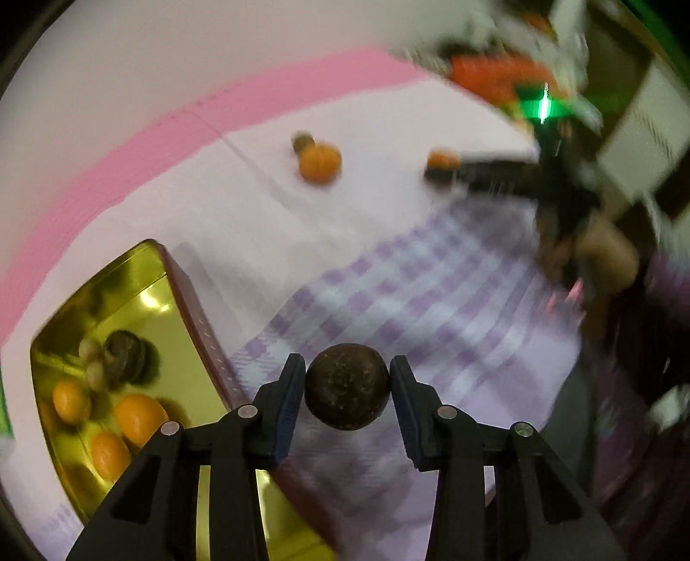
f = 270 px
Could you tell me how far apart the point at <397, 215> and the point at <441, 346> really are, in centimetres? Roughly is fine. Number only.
12
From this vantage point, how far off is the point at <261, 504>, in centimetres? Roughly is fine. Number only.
12
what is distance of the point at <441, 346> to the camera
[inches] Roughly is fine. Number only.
6
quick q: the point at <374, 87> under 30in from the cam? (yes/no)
yes
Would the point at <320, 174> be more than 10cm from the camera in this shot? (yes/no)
yes
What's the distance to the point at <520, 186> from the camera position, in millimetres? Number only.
160
